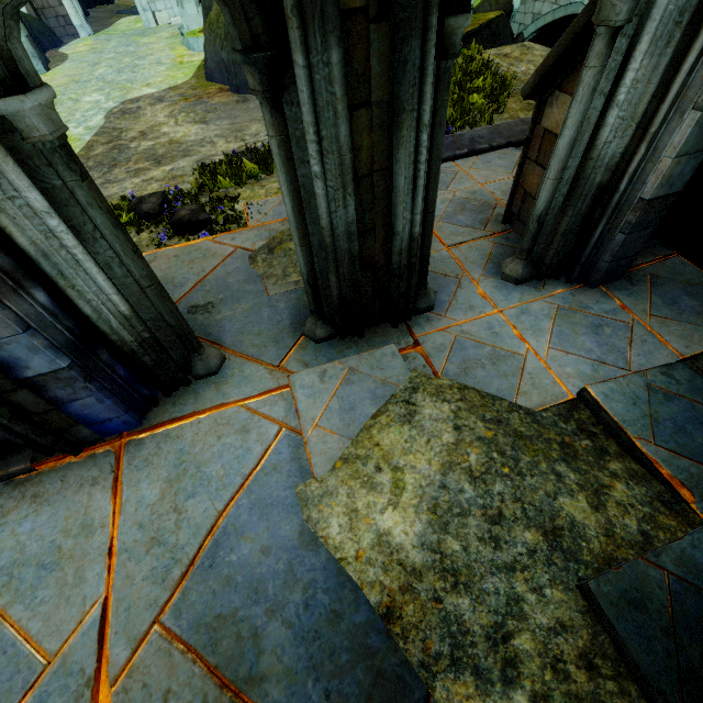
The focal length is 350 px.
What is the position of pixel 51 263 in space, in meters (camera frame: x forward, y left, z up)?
(2.04, 1.74, 0.51)

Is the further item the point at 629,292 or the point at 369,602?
the point at 629,292

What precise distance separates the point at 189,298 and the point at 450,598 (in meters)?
3.71

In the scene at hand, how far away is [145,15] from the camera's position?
55.0 feet

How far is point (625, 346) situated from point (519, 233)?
1.80m

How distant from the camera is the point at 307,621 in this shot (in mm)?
2113

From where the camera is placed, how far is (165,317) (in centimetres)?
276

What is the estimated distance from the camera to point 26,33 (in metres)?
12.2

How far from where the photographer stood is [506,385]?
3.01m

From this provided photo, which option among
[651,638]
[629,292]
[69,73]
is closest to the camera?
[651,638]

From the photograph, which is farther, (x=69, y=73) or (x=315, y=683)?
(x=69, y=73)

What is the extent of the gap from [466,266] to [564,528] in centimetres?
279

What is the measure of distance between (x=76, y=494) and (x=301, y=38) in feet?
11.0

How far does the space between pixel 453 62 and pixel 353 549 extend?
120 inches

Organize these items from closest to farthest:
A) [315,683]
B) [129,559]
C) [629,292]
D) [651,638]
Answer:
[651,638]
[315,683]
[129,559]
[629,292]

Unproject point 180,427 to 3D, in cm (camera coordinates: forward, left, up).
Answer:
(298, 145, -65)

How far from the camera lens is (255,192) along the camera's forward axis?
544 cm

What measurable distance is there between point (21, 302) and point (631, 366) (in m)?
4.46

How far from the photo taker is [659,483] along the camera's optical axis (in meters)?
2.36

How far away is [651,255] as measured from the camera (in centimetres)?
382

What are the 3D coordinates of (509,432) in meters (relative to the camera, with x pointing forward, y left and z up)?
(2.60, -1.16, -0.60)

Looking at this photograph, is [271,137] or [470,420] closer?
[271,137]

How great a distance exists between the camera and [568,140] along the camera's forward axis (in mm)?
2717
